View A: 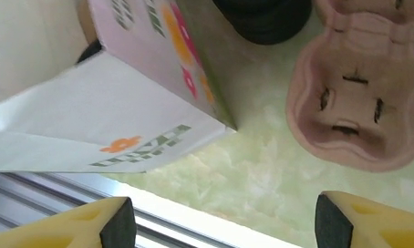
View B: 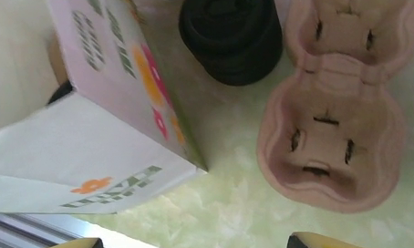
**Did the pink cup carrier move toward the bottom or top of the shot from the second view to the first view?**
top

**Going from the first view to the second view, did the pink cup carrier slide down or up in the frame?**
down

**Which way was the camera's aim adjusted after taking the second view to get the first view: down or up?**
down

